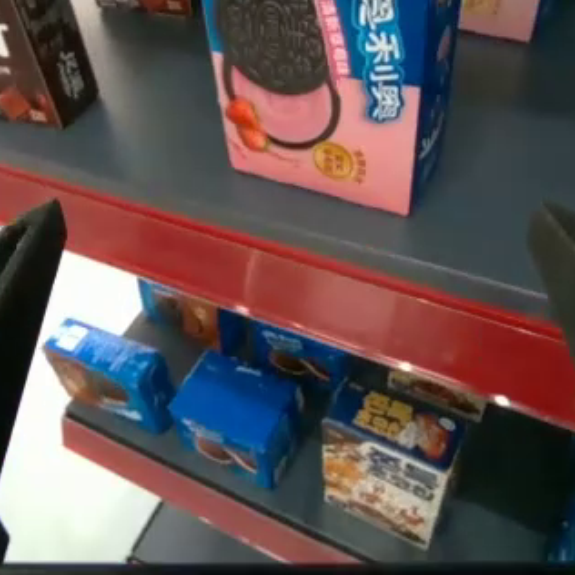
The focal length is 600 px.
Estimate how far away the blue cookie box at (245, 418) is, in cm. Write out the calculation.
Actual size ≈ 12.5 cm
Edges: (182, 385), (295, 444)
Size in the image = √((295 - 182)² + (444 - 385)²) = 127 px
Depth = focal length · actual size / size in the image = 600 · 12.5 / 127 = 59.1 cm
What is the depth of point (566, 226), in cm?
11.5
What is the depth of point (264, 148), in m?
0.284
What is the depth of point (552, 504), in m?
0.551
